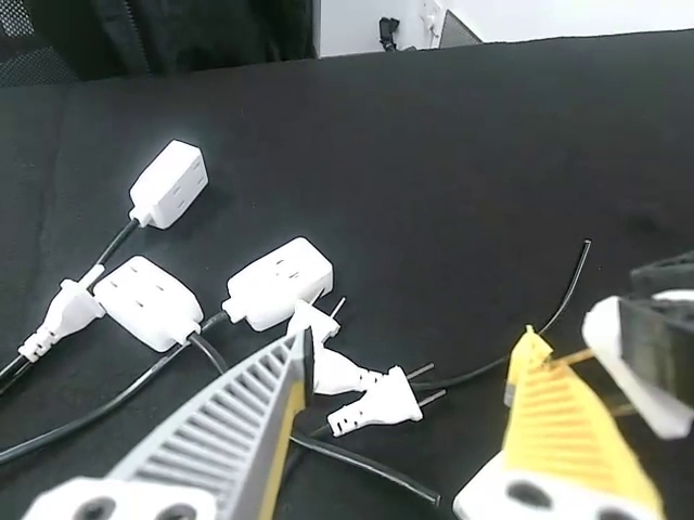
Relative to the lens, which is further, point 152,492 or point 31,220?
point 31,220

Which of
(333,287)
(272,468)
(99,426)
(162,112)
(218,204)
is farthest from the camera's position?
(162,112)

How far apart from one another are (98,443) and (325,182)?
20.1 cm

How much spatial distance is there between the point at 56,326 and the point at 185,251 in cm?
7.6

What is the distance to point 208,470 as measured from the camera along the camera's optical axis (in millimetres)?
79

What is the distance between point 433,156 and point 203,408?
0.974 ft

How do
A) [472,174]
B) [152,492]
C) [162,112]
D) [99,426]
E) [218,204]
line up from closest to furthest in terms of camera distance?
[152,492], [99,426], [218,204], [472,174], [162,112]

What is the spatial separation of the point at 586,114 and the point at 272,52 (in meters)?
0.314

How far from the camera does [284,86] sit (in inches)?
16.13

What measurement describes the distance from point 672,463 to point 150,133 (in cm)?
36.4

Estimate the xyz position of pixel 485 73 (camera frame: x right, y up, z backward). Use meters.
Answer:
(0.132, 0.160, -0.438)

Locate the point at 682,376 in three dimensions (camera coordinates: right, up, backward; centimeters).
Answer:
(5.5, -2.0, -7.9)

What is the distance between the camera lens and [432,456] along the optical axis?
0.704 feet

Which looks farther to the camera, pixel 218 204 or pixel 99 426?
pixel 218 204

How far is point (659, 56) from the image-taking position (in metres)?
0.473

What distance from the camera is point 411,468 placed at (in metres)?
0.211

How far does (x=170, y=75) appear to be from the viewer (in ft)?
1.358

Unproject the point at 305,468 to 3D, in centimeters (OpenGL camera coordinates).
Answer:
(-1.3, -9.0, -20.8)

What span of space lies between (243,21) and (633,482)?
19.34 inches

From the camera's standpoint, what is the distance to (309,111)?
0.388 metres

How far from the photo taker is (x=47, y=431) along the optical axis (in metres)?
0.214

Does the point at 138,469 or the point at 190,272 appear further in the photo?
the point at 190,272

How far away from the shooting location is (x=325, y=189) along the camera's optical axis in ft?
1.076
